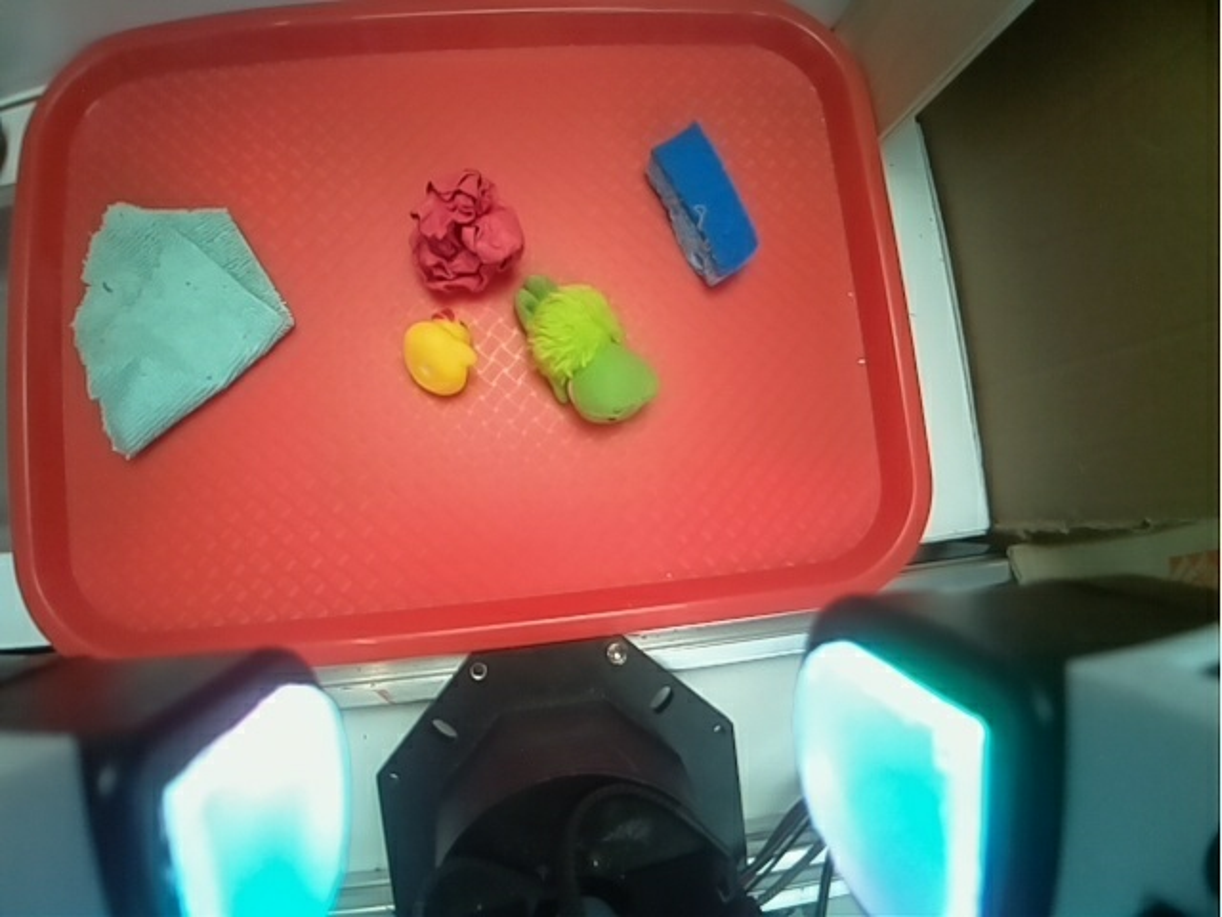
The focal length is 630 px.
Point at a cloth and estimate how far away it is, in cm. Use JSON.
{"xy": [170, 318], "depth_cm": 25.5}
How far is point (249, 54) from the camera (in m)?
0.272
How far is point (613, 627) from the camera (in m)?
0.265
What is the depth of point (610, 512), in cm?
27.8
